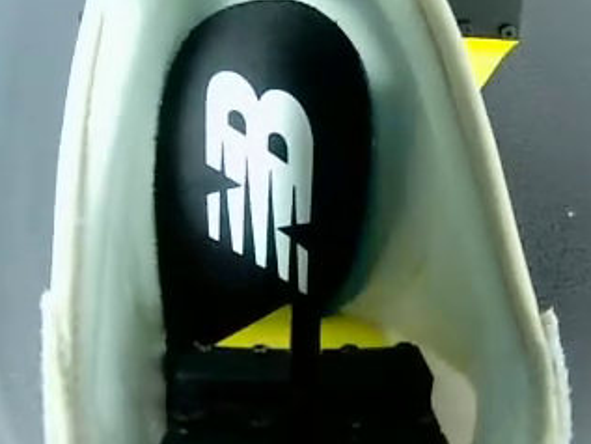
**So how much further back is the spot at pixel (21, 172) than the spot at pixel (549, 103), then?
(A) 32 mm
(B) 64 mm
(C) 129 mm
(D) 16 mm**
A

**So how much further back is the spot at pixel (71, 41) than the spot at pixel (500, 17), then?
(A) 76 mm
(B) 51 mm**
A

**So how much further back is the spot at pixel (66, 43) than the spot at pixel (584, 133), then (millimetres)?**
28 mm.

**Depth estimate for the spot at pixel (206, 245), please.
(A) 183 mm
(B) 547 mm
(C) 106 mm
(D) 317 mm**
C

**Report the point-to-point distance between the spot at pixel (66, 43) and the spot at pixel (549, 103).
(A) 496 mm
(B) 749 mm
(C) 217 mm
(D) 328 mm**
C

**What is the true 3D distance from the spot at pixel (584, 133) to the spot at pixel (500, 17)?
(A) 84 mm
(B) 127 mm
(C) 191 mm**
A

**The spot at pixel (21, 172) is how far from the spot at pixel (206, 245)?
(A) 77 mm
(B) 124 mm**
B

